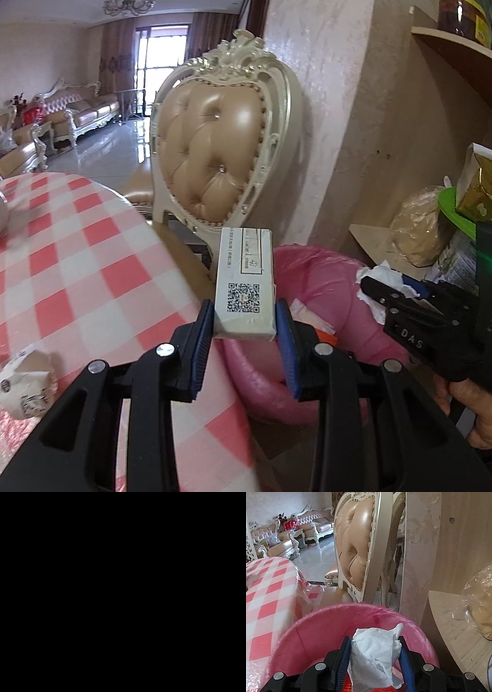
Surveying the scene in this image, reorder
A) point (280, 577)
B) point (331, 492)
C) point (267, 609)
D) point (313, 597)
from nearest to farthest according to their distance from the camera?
point (267, 609) < point (280, 577) < point (313, 597) < point (331, 492)

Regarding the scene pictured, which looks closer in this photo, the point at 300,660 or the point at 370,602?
the point at 300,660

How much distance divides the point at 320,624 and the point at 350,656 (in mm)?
164

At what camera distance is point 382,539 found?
32.6 centimetres

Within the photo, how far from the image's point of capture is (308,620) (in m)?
0.227

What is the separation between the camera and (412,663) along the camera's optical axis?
0.077m

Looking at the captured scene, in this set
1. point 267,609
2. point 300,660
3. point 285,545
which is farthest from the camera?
point 285,545

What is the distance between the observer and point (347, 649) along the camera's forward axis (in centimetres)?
9.8

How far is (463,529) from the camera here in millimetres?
171

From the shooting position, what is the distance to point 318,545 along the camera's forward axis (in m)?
3.709

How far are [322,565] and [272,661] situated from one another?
101.73 inches

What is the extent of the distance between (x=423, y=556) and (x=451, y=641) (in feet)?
0.515

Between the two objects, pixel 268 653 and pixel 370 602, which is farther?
pixel 370 602

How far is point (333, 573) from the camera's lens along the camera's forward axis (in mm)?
1115

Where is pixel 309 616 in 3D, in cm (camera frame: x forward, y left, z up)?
(23.0, 10.5, -4.1)

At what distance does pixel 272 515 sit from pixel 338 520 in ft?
11.927

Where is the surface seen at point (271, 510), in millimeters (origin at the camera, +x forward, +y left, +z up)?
(2612, 2571, 2221)

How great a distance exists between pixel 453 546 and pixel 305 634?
29.6cm

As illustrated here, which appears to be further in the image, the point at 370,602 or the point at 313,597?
the point at 313,597

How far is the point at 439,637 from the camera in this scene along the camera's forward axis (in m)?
0.193

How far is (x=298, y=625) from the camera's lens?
21.5cm

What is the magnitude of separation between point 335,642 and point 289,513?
4518mm

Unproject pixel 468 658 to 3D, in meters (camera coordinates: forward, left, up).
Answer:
(0.132, -0.126, -0.081)
